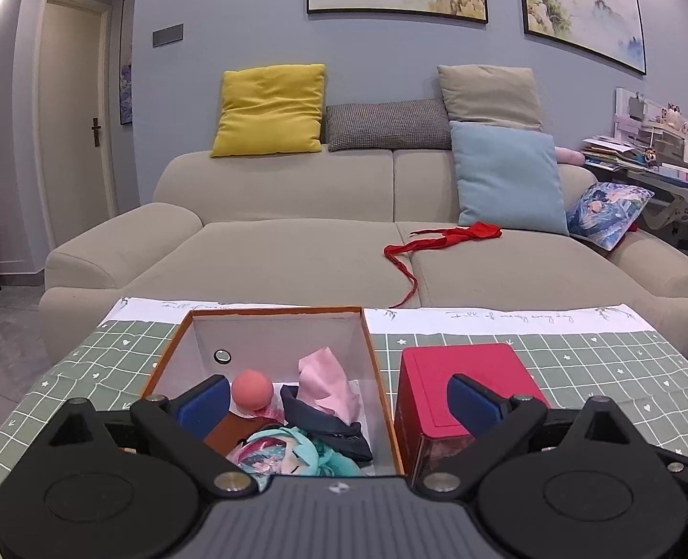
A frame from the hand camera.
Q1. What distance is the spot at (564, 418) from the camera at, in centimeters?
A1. Roughly 8.2 cm from the viewpoint.

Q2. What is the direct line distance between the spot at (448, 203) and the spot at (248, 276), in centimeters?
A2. Somewhere around 82.0 cm.

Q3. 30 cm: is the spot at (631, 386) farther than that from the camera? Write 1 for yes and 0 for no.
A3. 1

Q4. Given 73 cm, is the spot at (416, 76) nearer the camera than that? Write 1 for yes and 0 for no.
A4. 0

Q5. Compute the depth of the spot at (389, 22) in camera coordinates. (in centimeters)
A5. I'd say 125.1 cm.

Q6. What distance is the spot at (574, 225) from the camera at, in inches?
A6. Estimated at 45.5 in.

